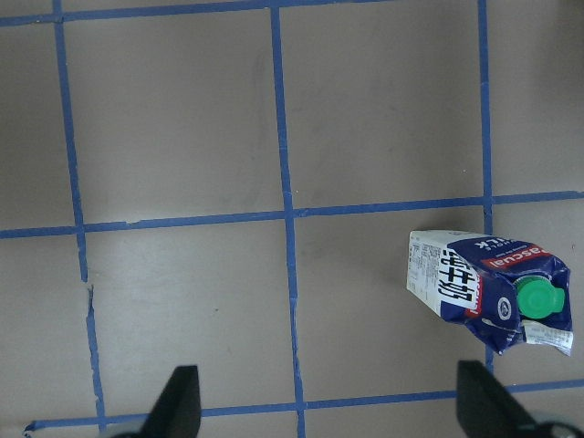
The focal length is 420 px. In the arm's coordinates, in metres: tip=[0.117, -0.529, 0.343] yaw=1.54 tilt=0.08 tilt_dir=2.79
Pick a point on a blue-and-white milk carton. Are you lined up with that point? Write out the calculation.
Blue-and-white milk carton: pixel (488, 286)
Where the gripper would land: (298, 256)
Gap right in the image: about 0.154 m
Gap up in the image: about -0.010 m
Image right, in the arm's axes = (cos(yaw), sin(yaw)) = (cos(1.54), sin(1.54)) = (0.031, 1.000)
Image up, in the arm's axes = (-sin(yaw), cos(yaw)) = (-1.000, 0.031)
Move = gap right * image right + gap up * image up = 0.154 * (0.031, 1.000) + (-0.010) * (-1.000, 0.031) = (0.015, 0.154) m
Target = tip + move = (0.117, -0.529) + (0.015, 0.154) = (0.132, -0.375) m
Distance to move = sqrt(0.015^2 + 0.154^2) = 0.155 m
Lined up (within 0.02 m)? 0.155 >= 0.02, so no
